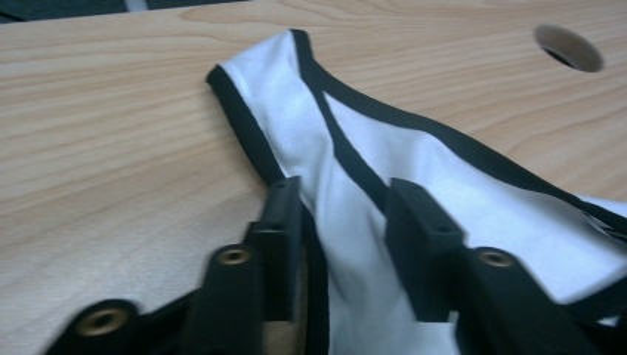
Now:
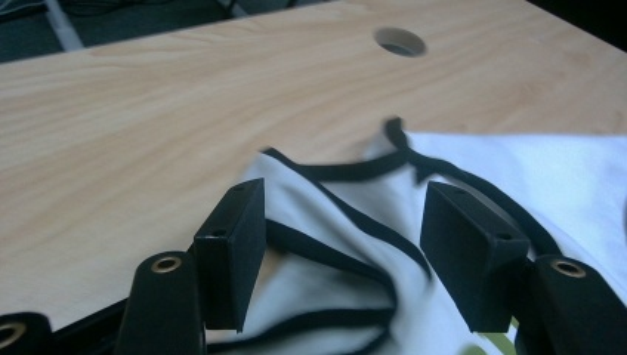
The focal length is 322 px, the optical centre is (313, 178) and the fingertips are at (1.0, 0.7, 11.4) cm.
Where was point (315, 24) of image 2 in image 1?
[460, 9]
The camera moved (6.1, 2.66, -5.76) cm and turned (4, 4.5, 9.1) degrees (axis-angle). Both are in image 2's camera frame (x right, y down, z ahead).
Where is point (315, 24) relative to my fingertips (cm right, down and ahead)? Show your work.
In image 1: (460, 9)
Lens distortion: small
Corrected for the turn = (460, 9) rotated by (-4, -4.5, -9.1) degrees = (401, 23)
Shift in x = 401 - 315 = 86 px
Pixels from centre = 401 - 313 = 88 px
Depth = (focal length * move right - pixels from centre * move ahead) / shift = (322 * 6.1 - 88 * (-5.76)) / 86 = (1964.2 - (-506.88)) / 86 = 2471.08 / 86 = 28.7 cm
Right of the camera = (x - centre x) * depth / focal length = (315 - 313) * 28.7 / 322 = 0.2 cm
Down from the camera = (y - centre y) * depth / focal length = (24 - 178) * 28.7 / 322 = -13.7 cm
Offset = (right, down, depth) - fingertips = (0.2, -13.7, 28.7) - (1.0, 0.7, 11.4) = (-0.8, -14.4, 17.3) cm
Between the fingers? no
